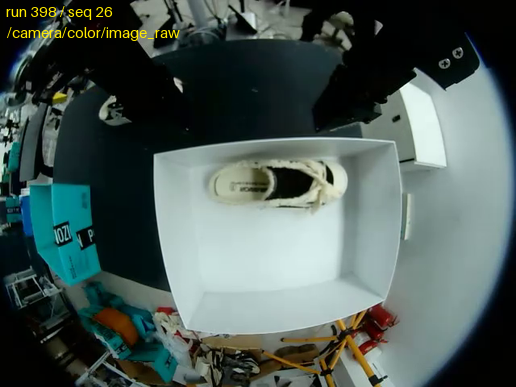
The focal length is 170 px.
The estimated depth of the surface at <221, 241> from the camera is 34.2 cm.
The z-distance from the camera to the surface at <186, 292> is 24.9 cm.
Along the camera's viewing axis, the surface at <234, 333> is 20.0 cm out.
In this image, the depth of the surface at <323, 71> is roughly 34.6 cm.
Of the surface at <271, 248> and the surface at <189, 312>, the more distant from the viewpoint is the surface at <271, 248>.
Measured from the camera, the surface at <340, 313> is 20.7 cm away.
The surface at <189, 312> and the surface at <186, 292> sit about 4.0 cm from each other.
